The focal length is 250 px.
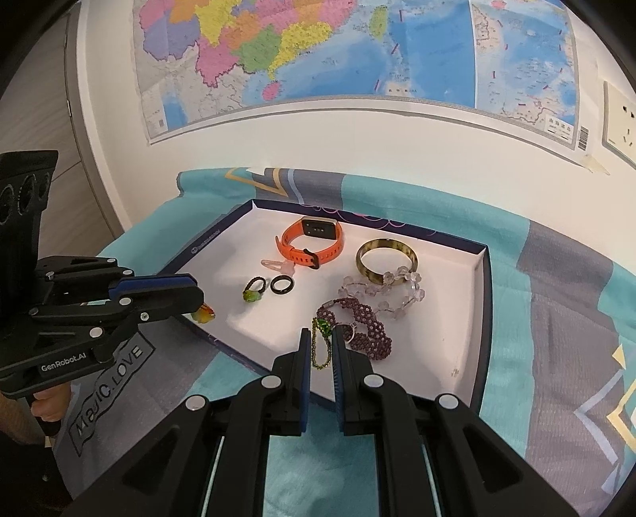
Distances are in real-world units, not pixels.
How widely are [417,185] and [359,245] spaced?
4.65 inches

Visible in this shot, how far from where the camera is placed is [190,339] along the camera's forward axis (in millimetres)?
195

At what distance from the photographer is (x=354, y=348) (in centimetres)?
17.5

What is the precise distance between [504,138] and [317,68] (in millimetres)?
244

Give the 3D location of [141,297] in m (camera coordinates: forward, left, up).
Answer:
(0.108, 0.099, -0.012)

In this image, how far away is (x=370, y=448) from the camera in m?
0.121

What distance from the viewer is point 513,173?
0.197 meters

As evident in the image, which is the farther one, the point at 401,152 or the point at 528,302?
the point at 401,152

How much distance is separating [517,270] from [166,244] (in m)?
0.472

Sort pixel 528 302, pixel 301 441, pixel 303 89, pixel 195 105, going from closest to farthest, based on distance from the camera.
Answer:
pixel 301 441 → pixel 528 302 → pixel 303 89 → pixel 195 105

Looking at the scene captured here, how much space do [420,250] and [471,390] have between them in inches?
6.03

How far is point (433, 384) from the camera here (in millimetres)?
145

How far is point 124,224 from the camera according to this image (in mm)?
1059

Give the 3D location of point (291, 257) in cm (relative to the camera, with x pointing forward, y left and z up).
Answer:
(24.4, 2.7, 1.8)

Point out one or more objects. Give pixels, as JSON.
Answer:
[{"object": "green bead chain", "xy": [321, 346]}, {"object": "cloth", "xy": [107, 390]}]

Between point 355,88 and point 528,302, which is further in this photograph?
point 355,88

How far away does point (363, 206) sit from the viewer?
31.6 centimetres

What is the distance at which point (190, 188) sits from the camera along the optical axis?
483 millimetres
